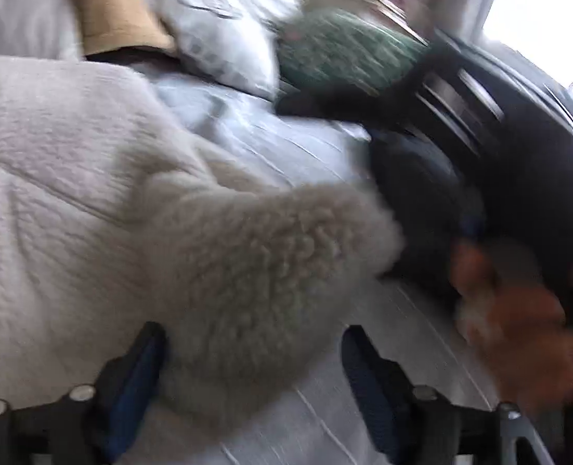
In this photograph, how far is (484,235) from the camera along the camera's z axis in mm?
118

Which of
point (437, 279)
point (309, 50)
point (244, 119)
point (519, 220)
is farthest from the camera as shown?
point (309, 50)

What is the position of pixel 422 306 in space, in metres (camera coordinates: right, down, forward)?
(0.131, 0.068, 0.283)

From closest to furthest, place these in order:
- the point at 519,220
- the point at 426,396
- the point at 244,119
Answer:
the point at 426,396, the point at 519,220, the point at 244,119

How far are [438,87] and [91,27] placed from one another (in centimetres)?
46.6

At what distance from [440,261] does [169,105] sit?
1.360 feet

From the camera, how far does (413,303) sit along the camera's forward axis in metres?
0.283

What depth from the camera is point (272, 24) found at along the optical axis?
73.9 cm

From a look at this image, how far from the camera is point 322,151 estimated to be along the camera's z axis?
1.419ft

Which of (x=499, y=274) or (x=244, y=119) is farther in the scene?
(x=244, y=119)

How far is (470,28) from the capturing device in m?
1.354

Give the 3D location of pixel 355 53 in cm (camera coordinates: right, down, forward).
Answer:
(16.5, -40.7, 63.9)

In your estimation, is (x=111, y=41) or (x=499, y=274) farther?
(x=111, y=41)

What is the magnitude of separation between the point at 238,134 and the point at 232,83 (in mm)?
202

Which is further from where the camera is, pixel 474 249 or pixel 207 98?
pixel 207 98

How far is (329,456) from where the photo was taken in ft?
0.594

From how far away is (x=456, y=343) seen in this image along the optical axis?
26.4 cm

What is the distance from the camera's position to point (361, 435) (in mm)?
199

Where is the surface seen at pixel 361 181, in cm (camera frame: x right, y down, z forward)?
(9.6, -6.7, 40.5)

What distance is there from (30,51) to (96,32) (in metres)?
0.105

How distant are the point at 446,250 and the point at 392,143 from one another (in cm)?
18.4

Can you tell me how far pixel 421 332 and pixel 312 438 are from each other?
5.47 inches

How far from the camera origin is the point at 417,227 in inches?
11.07
